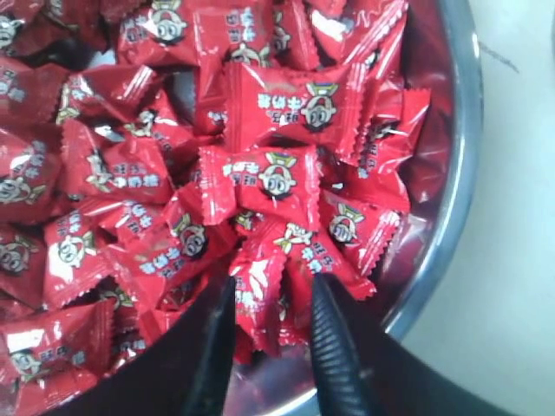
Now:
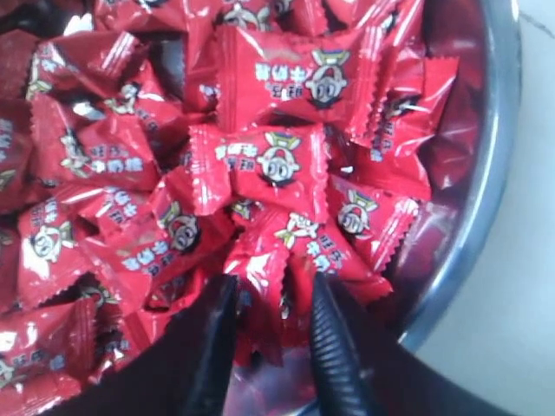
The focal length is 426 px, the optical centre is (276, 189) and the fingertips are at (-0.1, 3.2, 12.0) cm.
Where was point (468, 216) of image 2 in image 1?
[441, 225]
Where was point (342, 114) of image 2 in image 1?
[332, 137]
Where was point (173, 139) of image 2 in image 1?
[184, 159]
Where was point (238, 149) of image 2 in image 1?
[242, 167]
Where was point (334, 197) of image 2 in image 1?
[326, 209]
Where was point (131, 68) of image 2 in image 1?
[148, 97]
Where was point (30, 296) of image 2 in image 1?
[55, 299]
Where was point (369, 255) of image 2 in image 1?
[357, 261]
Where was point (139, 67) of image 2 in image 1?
[155, 95]
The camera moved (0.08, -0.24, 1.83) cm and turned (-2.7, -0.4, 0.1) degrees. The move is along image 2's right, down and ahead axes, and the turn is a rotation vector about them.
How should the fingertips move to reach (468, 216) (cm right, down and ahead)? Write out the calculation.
In image 1: (441, 225)
Lens distortion: small
With the camera's turn undone = (441, 225) rotated by (2.7, 0.4, -0.1) degrees = (444, 205)
Parallax in x = 444 - 468 = -24 px
Pixels from centre = 444 - 276 = 168 px
Depth = (focal length * move right - pixels from centre * move ahead) / parallax = (426 * 0.08 - 168 * 1.83) / (-24) = (34.08 - 307.44) / (-24) = -273.36 / (-24) = 11.4 cm
Right of the camera = (x - centre x) * depth / focal length = (468 - 276) * 11.4 / 426 = 5.1 cm
Down from the camera = (y - centre y) * depth / focal length = (216 - 189) * 11.4 / 426 = 0.7 cm
Offset = (right, down, depth) - fingertips = (5.1, 0.7, 11.4) - (-0.1, 3.2, 12.0) = (5.2, -2.5, -0.6) cm
Would closing now pinch that exact spot? no
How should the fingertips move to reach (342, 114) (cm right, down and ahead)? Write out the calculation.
In image 1: (332, 137)
Lens distortion: small
With the camera's turn undone = (332, 137) rotated by (2.7, 0.4, -0.1) degrees = (335, 116)
Parallax in x = 335 - 342 = -7 px, too small to triangulate
Depth ~ 12.5 cm
Right of the camera = (x - centre x) * depth / focal length = (342 - 276) * 12.5 / 426 = 1.9 cm
Down from the camera = (y - centre y) * depth / focal length = (114 - 189) * 12.5 / 426 = -2.2 cm
Offset = (right, down, depth) - fingertips = (1.9, -2.2, 12.5) - (-0.1, 3.2, 12.0) = (2.0, -5.4, 0.5) cm
Would closing now pinch that exact spot? no
